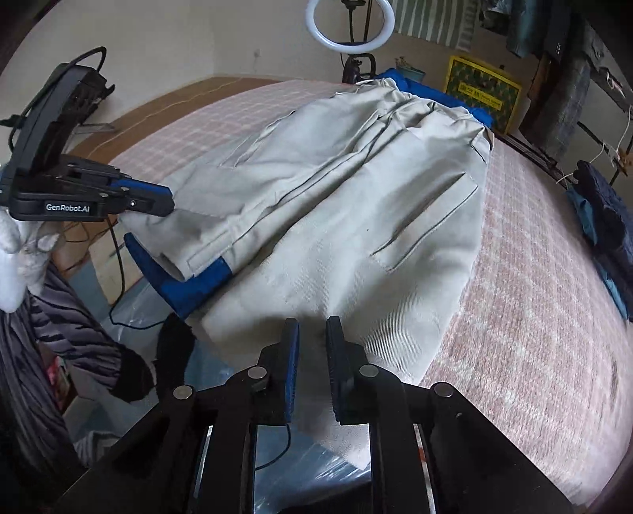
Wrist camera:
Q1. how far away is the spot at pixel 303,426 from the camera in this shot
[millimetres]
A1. 101

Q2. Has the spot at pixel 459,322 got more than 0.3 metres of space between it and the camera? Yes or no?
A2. no

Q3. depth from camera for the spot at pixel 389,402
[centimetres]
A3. 6.2

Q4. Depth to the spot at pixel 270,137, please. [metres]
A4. 0.231

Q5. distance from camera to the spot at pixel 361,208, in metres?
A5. 0.180

